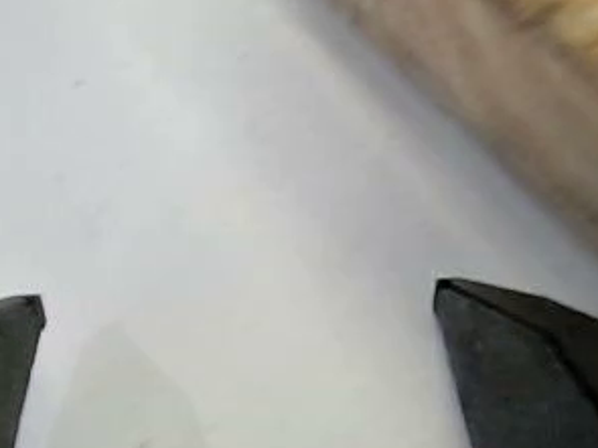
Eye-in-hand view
How far is the surface at (x=114, y=402) from where the picture was taken? Round it. Answer in a sentence.
From the viewpoint of this photo, the surface at (x=114, y=402) is 4 inches away.

How far is the surface at (x=1, y=412) from where the picture was taken? Round it. Answer in a sentence.
From the viewpoint of this photo, the surface at (x=1, y=412) is 3 inches away.

How far is the surface at (x=574, y=388) from where the picture was taken? Round it. Answer in a sentence.
From the viewpoint of this photo, the surface at (x=574, y=388) is 3 inches away.

How far is the surface at (x=315, y=213) from where the picture was taken? Round it. Answer in a sentence.
From the viewpoint of this photo, the surface at (x=315, y=213) is 5 inches away.

How far is the surface at (x=426, y=367) from where the picture was taken? Round it. Answer in a sentence.
From the viewpoint of this photo, the surface at (x=426, y=367) is 4 inches away.

How far is the surface at (x=586, y=280) from where the picture was taken? Round it. Answer in a sentence.
From the viewpoint of this photo, the surface at (x=586, y=280) is 4 inches away.

What is the true 3D distance from the surface at (x=574, y=388) to the surface at (x=67, y=201)? Round it. Answer in a sentence.
The vector from the surface at (x=574, y=388) to the surface at (x=67, y=201) has a length of 4 inches.

